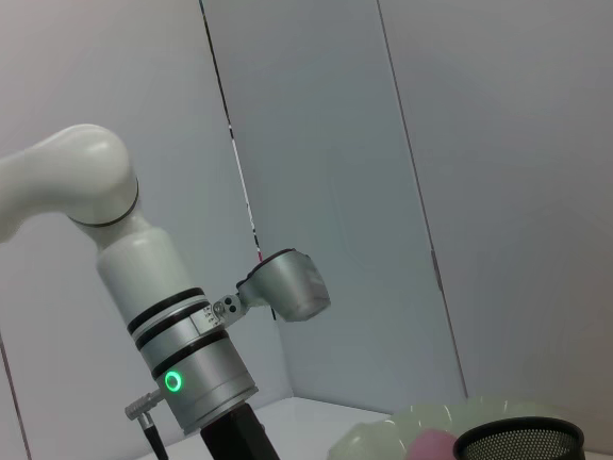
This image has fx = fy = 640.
<question>From the camera, how far is the peach at (430, 457)?</question>
<answer>about 23.0 inches</answer>
<question>Checking: how far is the pale green fruit plate at (382, 446) from my camera right now?</question>
<answer>about 26.0 inches</answer>
<question>What's the camera depth reading for point (69, 182)?</question>
<answer>about 17.4 inches</answer>
<question>Tell me whether point (568, 128) is closer to the camera than point (305, 367).</question>
<answer>yes</answer>
<question>What's the camera's distance to point (342, 275)?</question>
<answer>about 34.9 inches</answer>
